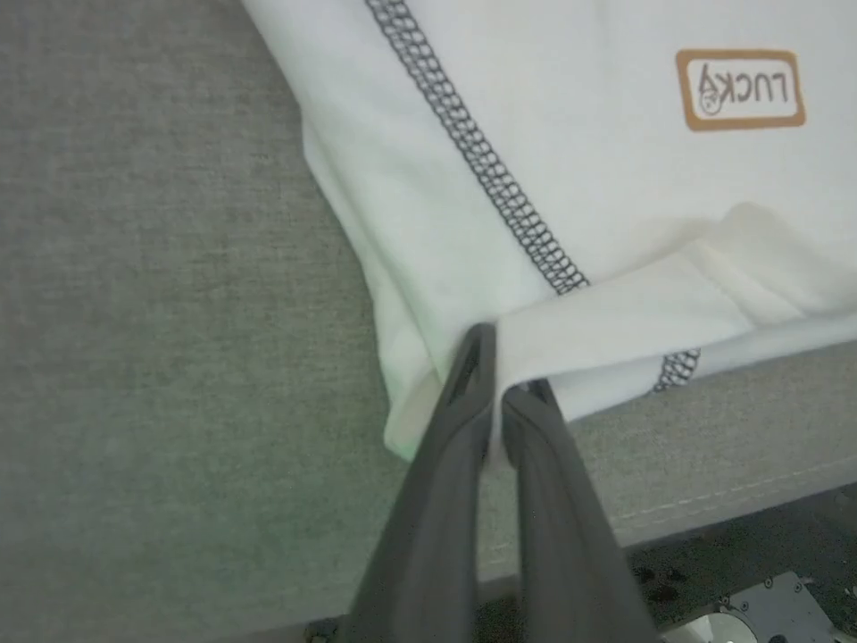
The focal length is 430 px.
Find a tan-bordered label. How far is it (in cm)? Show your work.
Position in the image: (740, 88)
Edge pixels: (739, 50), (742, 129)
Size in the image = sqrt((742 - 739)**2 + (129 - 50)**2) = 79 px
Actual size ~ 2.4 cm
Distance = focal length * actual size / size in the image = 430 * 2.4 / 79 = 13.1 cm
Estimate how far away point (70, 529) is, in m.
0.09
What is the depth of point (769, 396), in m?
0.13
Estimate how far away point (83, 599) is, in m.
0.09
